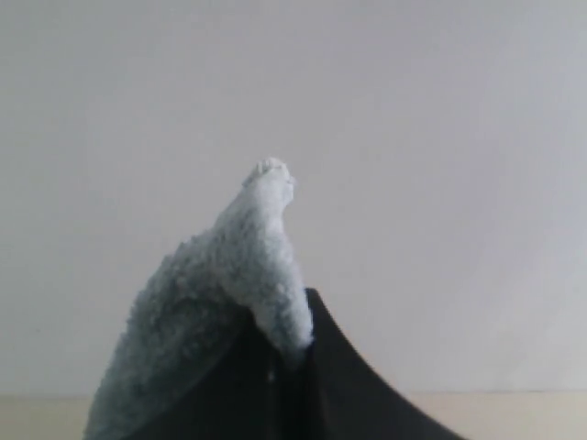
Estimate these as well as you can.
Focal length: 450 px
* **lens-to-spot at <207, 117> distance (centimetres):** 49
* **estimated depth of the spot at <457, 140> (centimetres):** 53
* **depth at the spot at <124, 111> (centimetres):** 48
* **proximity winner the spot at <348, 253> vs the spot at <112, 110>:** spot at <112, 110>
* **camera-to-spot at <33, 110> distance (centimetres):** 47
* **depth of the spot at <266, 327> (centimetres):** 9
